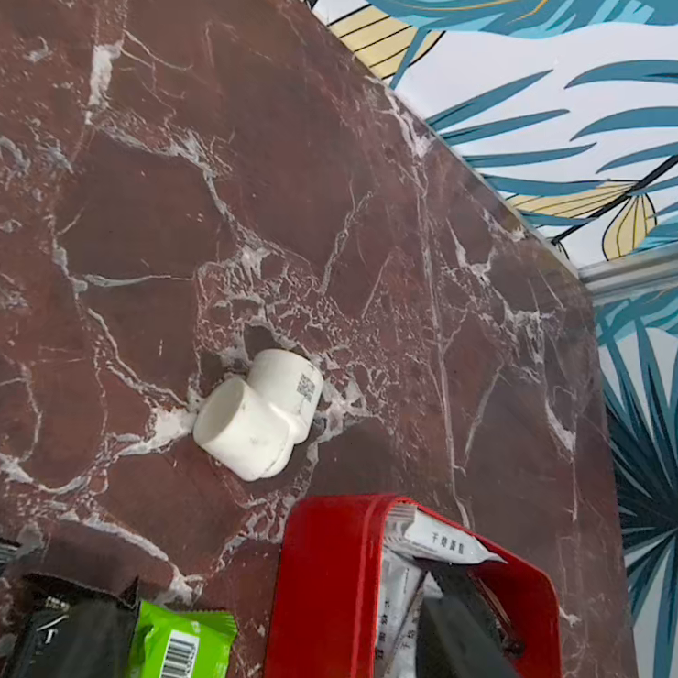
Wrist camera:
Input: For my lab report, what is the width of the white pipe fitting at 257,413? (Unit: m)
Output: Approximately 0.05 meters.
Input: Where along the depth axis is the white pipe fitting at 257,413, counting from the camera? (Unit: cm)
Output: I'd estimate 28 centimeters.
